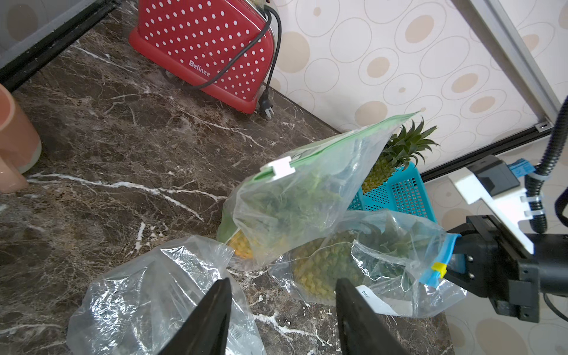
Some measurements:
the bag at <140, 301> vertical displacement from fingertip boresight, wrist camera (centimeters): down 14.0
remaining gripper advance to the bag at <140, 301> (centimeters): 8.5
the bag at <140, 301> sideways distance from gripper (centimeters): left 16.6
